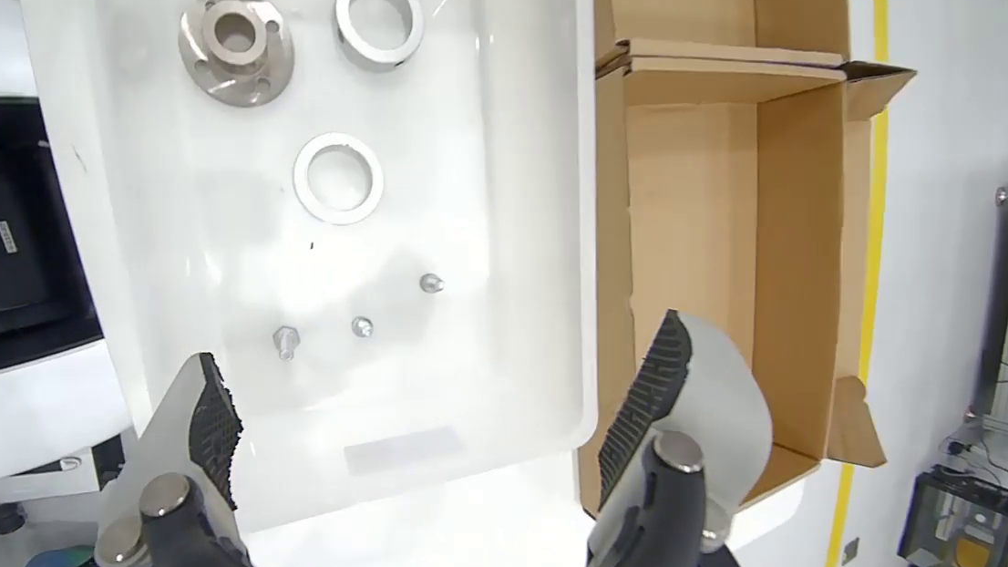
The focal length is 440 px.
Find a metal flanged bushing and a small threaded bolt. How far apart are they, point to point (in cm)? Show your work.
Metal flanged bushing: pixel (235, 44), depth ≈ 21.3 cm
Small threaded bolt: pixel (283, 338), depth ≈ 26.2 cm
Difference across the image ≈ 14.8 cm
Depth difference = 26.2 − 21.3 = 4.9 cm
Total distance = √(difference across the image² + depth difference²) = √(14.8² + 4.9²) = 15.6 cm
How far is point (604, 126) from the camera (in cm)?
24.5
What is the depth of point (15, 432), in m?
0.527
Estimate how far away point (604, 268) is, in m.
0.272
